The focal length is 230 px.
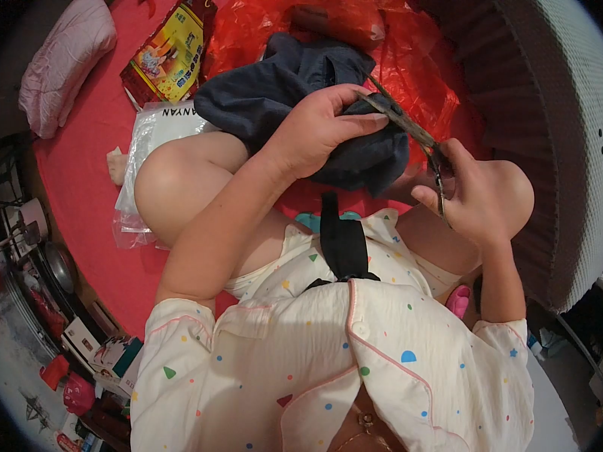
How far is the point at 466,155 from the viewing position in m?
0.21

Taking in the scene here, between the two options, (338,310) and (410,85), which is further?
(410,85)

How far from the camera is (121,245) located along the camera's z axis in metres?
0.56

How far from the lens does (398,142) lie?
0.689 feet

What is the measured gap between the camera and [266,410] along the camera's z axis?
139mm

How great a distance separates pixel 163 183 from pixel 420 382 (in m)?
0.32

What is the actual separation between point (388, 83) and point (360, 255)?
57.7 centimetres

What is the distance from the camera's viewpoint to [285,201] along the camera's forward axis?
0.72 m

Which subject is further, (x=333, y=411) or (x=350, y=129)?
(x=350, y=129)

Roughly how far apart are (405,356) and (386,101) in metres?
0.23

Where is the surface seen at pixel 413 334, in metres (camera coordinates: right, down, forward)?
(0.101, 0.098, 0.175)

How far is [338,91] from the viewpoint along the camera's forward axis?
0.676 ft

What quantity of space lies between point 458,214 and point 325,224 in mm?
185

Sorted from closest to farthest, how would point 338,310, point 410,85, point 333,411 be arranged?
point 333,411
point 338,310
point 410,85

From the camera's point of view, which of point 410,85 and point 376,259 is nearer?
point 376,259

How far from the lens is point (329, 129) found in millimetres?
197

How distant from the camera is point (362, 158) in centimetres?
23.2

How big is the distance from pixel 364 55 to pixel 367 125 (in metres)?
0.51

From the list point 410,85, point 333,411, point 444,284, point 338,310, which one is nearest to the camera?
point 333,411

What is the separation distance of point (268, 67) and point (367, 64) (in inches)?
13.31

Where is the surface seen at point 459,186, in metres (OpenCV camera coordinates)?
(0.181, -0.046, 0.219)

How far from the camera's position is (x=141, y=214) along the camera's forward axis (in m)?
0.25

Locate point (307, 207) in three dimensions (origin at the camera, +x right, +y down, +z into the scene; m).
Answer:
(0.019, -0.055, 0.708)
